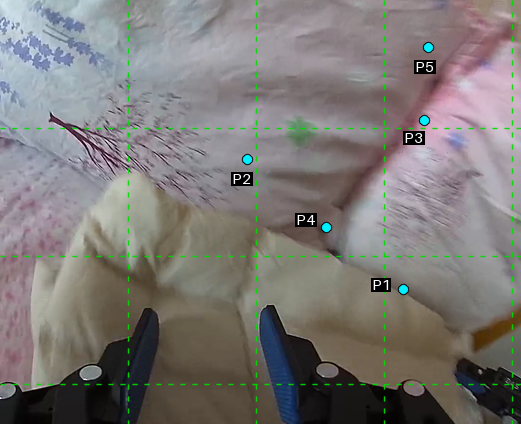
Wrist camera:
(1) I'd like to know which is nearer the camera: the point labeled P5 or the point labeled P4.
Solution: the point labeled P5
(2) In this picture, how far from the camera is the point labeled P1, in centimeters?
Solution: 32.0 cm
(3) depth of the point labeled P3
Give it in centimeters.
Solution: 26.0 cm
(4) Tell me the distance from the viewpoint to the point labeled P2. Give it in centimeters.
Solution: 19.5 cm
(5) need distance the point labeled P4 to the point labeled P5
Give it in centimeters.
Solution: 19.9 cm
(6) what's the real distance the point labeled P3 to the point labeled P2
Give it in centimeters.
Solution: 19.9 cm
